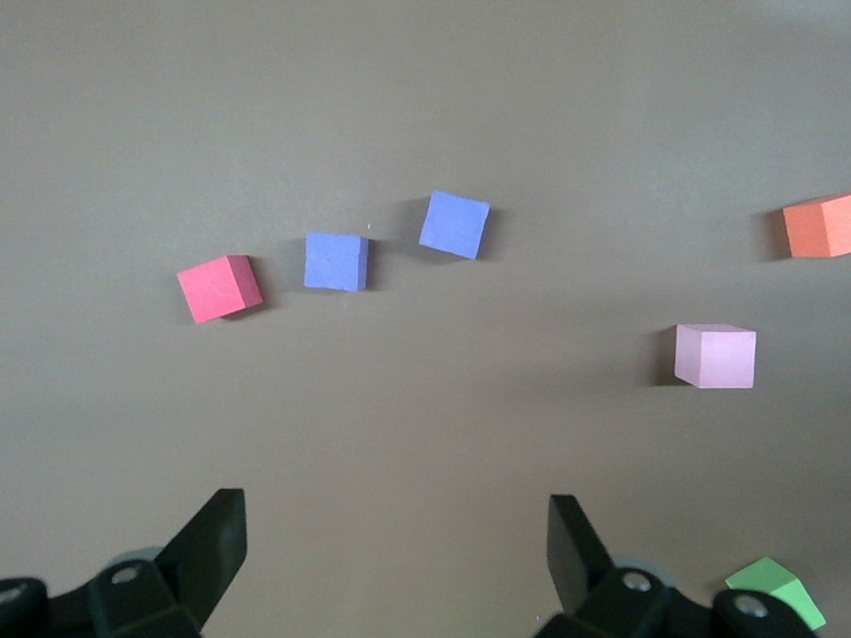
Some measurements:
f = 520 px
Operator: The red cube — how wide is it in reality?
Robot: 0.078 meters
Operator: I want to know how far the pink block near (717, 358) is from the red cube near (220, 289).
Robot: 0.542 meters
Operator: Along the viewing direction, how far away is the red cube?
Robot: 0.557 meters
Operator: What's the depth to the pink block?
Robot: 0.551 meters
